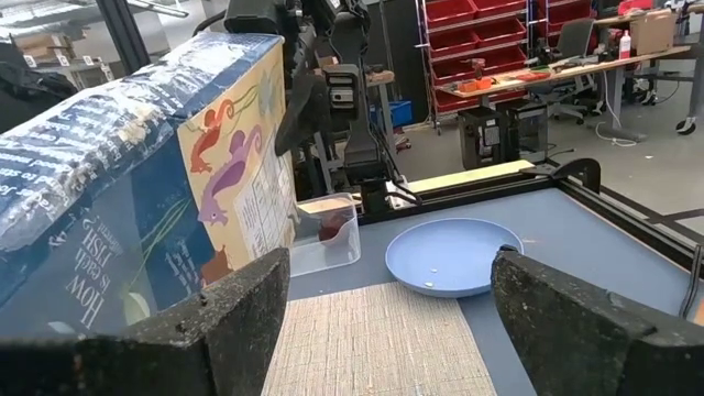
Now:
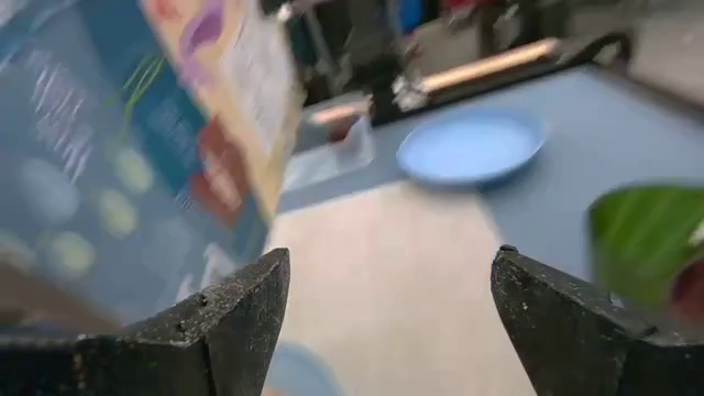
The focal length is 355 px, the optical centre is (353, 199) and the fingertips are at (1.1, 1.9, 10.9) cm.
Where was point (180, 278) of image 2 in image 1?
out of view
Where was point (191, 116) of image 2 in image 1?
[199, 252]
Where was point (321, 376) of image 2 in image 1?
out of view
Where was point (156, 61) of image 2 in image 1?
[180, 209]
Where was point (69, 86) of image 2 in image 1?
[104, 243]
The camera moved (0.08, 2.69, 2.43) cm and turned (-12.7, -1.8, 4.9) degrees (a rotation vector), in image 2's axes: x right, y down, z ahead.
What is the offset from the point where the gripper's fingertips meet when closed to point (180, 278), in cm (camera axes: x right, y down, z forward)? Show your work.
Same point in image 1: out of view, so can't triangulate
Estimated depth ≈ 14.4 cm
Right of the camera = (x - centre x) × depth / focal length = (180 - 353) × 14.4 / 355 = -7.0 cm
Down from the camera = (y - centre y) × depth / focal length = (278 - 199) × 14.4 / 355 = 3.2 cm
Offset = (right, down, depth) - fingertips = (-7.0, 3.2, 14.4) - (1.1, 1.9, 10.9) = (-8.1, 1.3, 3.5) cm
Is that point where the fingertips would close? no
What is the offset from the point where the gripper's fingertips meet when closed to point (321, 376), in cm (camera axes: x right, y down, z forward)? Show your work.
Same point in image 1: out of view, so can't triangulate
Estimated depth ≈ 25.3 cm
Right of the camera ≈ -2.3 cm
Down from the camera ≈ 12.8 cm
Offset = (right, down, depth) - fingertips = (-2.3, 12.8, 25.3) - (1.1, 1.9, 10.9) = (-3.4, 10.9, 14.4) cm
Is that point where the fingertips would close? no
